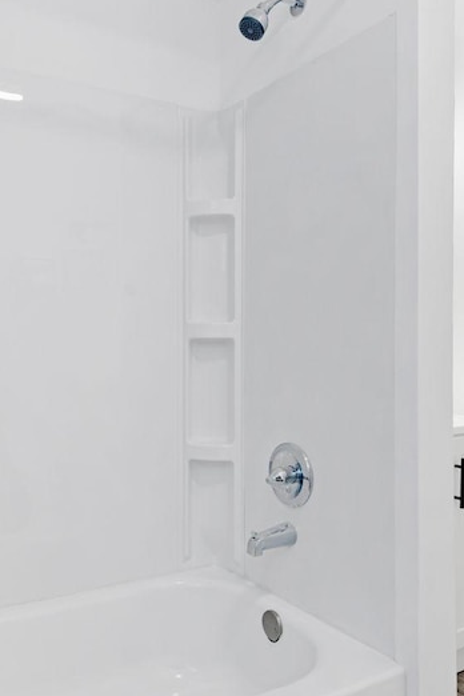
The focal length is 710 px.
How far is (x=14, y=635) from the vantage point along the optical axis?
1.87m

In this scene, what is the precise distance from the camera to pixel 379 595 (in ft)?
5.77

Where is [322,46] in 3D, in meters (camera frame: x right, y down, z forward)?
(0.24, -0.81, 1.93)

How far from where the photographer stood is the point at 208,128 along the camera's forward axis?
2.31 m

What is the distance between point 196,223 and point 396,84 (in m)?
0.80

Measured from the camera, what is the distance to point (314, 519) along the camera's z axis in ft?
6.43

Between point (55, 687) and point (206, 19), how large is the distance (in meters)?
2.10

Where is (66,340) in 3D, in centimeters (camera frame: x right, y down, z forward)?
(-49, -2, 203)

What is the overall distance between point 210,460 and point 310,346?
22.4 inches

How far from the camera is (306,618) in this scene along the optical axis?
75.9 inches

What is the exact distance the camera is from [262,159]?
2.15m

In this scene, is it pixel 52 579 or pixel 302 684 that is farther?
pixel 52 579

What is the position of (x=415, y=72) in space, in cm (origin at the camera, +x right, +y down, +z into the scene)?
(41, -63, 166)

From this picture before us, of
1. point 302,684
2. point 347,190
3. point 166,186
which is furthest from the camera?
point 166,186

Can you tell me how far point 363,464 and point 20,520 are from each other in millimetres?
960

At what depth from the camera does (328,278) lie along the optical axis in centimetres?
190

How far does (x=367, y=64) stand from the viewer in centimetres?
179

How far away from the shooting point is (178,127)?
2247 mm

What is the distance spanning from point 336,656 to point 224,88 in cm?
173

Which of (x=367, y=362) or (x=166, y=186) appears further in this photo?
(x=166, y=186)

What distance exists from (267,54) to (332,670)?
5.58 ft

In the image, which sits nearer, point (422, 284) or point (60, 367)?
point (422, 284)

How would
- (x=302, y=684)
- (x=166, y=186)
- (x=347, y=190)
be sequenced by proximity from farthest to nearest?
1. (x=166, y=186)
2. (x=347, y=190)
3. (x=302, y=684)
